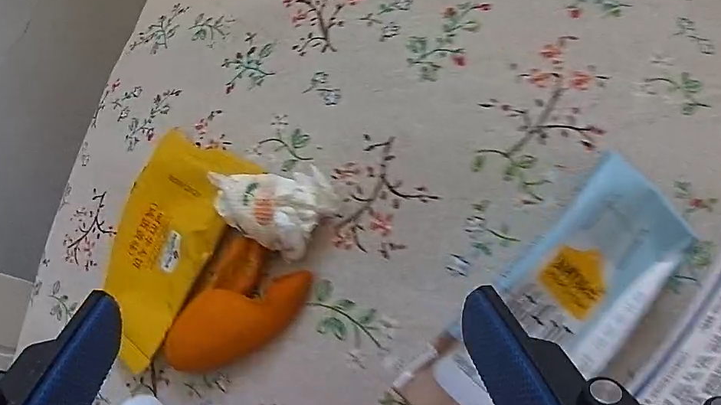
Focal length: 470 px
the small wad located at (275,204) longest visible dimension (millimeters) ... 53
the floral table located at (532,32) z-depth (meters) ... 0.20
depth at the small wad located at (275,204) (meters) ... 0.21
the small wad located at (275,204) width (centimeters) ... 4
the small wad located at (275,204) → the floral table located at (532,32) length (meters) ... 0.15
